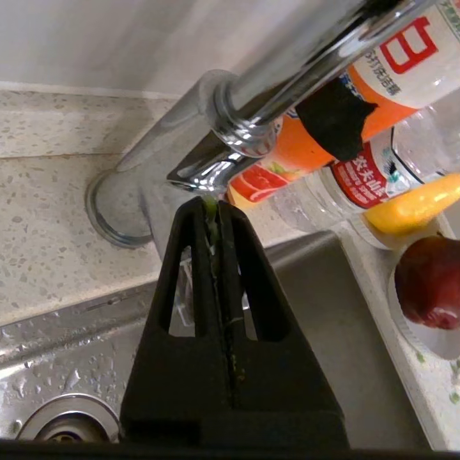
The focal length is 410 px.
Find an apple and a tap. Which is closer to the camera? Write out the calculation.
Apple: at (441, 272), depth ≈ 36.6 cm
Tap: at (211, 136), depth ≈ 17.3 cm
Depths: 17.3 < 36.6
Answer: tap
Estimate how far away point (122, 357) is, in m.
0.432
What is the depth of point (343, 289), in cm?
41.4
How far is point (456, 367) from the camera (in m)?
0.419
